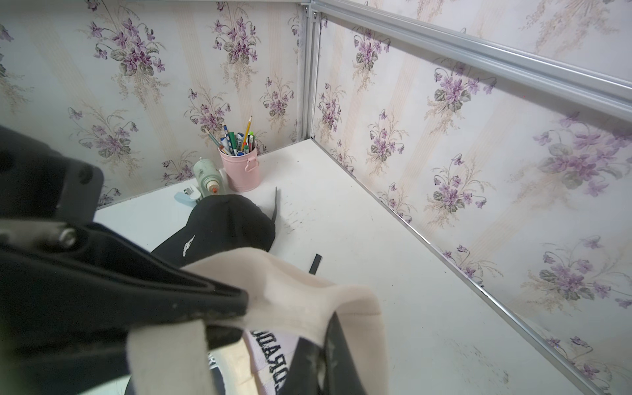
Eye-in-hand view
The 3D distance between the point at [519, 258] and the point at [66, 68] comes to 96.4 cm.
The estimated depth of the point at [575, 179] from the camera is 34.8 cm.
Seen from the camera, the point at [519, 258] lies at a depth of 44.6 cm.
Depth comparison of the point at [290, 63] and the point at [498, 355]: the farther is the point at [290, 63].
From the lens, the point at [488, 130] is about 41.6 cm away.
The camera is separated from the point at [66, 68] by 43.1 cm.
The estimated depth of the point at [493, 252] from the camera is 48.0 cm.
